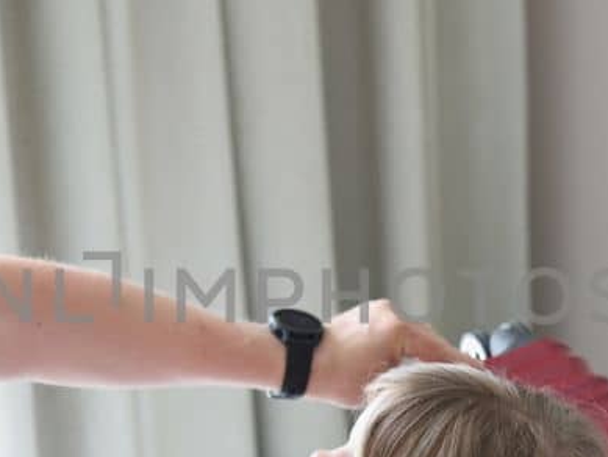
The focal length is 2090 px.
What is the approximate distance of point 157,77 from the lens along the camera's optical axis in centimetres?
251

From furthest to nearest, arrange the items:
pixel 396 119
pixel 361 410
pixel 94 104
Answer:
pixel 396 119 > pixel 94 104 > pixel 361 410

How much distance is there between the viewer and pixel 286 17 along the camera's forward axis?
2606mm

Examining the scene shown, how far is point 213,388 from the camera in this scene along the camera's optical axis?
8.61ft

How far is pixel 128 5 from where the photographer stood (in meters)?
2.41

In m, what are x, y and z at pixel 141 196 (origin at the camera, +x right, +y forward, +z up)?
(-0.19, 2.51, 0.04)

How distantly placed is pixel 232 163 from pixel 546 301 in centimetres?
89

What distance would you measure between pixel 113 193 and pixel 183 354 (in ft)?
2.36

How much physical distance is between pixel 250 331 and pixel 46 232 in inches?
30.1

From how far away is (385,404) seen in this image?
1.51 m

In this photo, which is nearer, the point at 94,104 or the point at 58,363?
the point at 58,363

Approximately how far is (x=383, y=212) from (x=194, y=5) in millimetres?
554

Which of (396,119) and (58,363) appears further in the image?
(396,119)

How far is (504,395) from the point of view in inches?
58.9

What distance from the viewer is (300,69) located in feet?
8.65

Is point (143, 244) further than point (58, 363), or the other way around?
point (143, 244)

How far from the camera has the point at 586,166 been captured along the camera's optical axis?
3217mm

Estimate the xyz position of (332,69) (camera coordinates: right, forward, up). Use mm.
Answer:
(38, 2864, 216)

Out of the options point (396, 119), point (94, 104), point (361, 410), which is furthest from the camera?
point (396, 119)

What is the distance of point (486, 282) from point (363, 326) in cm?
146

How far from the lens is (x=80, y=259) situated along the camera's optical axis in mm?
2461

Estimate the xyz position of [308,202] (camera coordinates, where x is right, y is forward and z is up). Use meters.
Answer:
(0.01, 2.70, 0.03)

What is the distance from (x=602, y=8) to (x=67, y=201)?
1028mm
